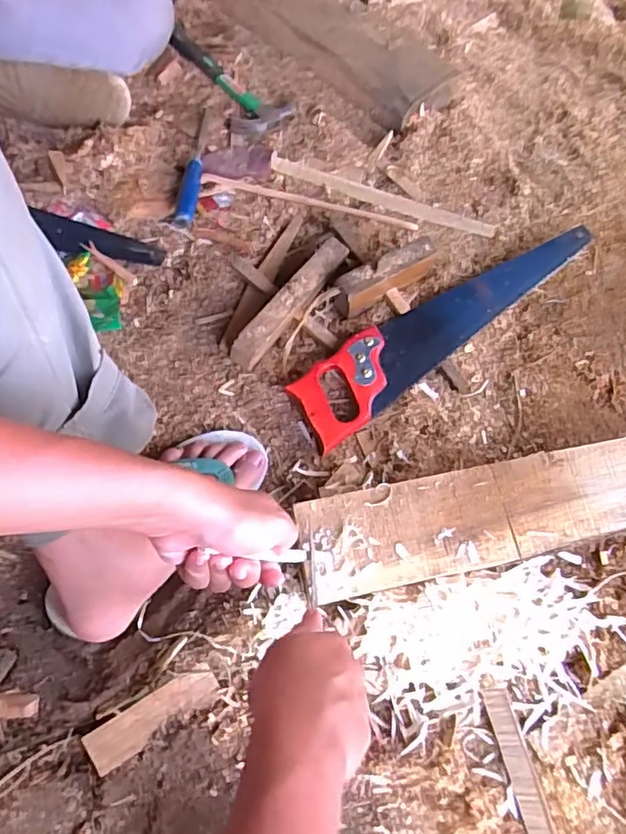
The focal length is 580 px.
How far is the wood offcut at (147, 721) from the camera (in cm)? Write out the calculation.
Opposite edges: (89, 759), (214, 676)
Real size: about 13.9 cm
Size in the image = sqrt((214 - 89)^2 + (759 - 676)^2) = 150 px
Distance = focal length * real size / size in the image = 580 * 13.9 / 150 = 53.7 cm
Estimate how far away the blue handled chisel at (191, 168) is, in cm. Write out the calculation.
Opposite edges: (202, 109), (182, 228)
Real size: about 16.2 cm
Size in the image = sqrt((202 - 182)^2 + (228 - 109)^2) = 121 px
Distance = focal length * real size / size in the image = 580 * 16.2 / 121 = 77.7 cm
